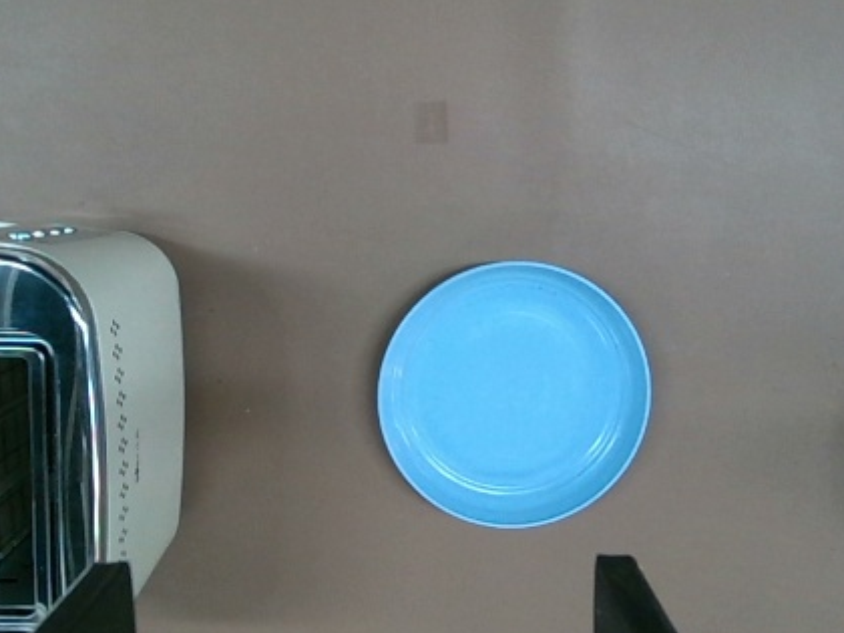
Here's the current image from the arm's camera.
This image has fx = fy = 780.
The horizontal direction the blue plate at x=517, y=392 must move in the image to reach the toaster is left.
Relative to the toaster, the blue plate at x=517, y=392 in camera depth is farther.
